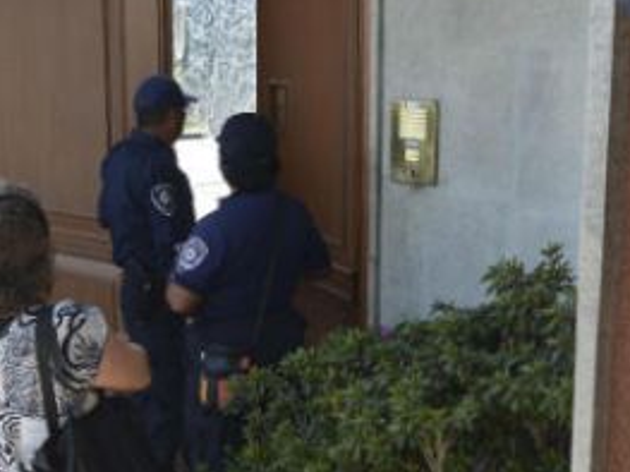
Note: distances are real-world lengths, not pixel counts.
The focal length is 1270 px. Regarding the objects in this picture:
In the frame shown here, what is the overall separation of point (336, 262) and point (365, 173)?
20.7 inches

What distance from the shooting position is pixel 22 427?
310 cm

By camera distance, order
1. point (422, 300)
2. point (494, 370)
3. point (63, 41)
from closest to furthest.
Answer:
point (494, 370), point (422, 300), point (63, 41)

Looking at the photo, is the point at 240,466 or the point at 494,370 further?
the point at 240,466

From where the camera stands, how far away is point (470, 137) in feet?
14.6

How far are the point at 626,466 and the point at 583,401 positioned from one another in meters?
0.16

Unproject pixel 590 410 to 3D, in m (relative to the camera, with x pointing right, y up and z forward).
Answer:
(0.57, -0.36, 2.58)

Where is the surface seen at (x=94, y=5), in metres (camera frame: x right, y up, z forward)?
(-1.09, 1.14, 6.41)

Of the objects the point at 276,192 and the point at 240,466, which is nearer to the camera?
the point at 240,466

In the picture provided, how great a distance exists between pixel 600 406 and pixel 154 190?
3.06m

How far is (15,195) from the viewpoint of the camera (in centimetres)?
317

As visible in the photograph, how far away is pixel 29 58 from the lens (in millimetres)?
6878

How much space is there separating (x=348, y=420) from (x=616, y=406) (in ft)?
3.22

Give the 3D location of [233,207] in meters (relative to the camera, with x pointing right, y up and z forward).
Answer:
(-0.30, 0.10, 4.68)

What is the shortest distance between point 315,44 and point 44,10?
2.01 meters

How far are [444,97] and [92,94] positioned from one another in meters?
2.53

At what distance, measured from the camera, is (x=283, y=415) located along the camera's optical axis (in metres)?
3.78

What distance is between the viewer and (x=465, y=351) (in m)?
3.44

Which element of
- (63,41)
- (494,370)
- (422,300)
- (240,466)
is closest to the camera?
(494,370)

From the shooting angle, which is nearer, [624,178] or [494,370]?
[624,178]

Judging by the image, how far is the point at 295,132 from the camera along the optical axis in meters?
5.53

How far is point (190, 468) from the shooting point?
547cm

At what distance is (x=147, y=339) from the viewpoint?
549cm
